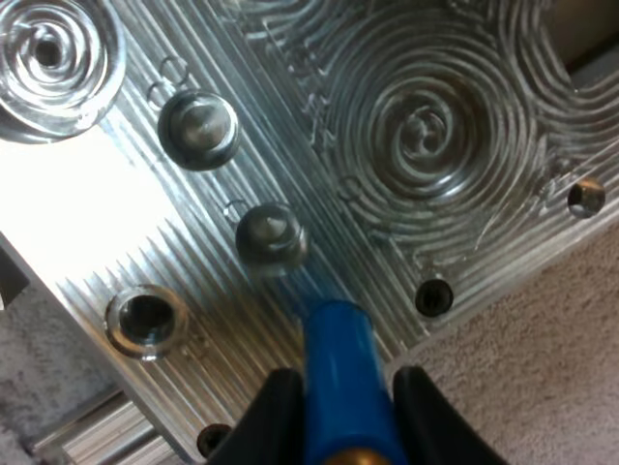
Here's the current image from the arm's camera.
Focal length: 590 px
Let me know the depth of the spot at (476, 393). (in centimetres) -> 23.0
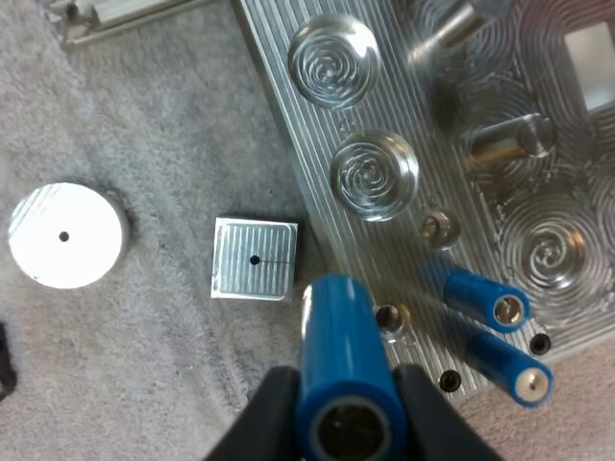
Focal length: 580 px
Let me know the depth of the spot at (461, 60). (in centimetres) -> 26.0
